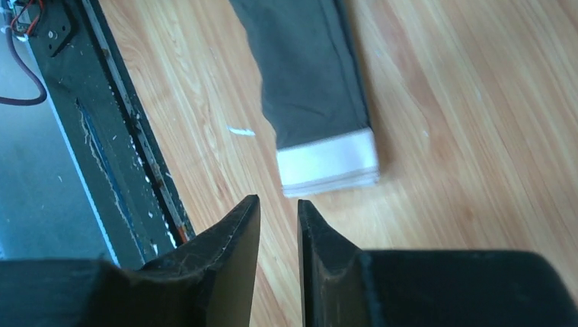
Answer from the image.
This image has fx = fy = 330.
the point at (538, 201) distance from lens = 20cm
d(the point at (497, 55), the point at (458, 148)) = 6cm
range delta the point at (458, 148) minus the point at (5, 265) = 19cm
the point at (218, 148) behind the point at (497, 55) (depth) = 12cm
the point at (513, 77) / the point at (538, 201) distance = 8cm
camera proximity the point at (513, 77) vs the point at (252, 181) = the point at (513, 77)
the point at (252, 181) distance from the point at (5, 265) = 28cm
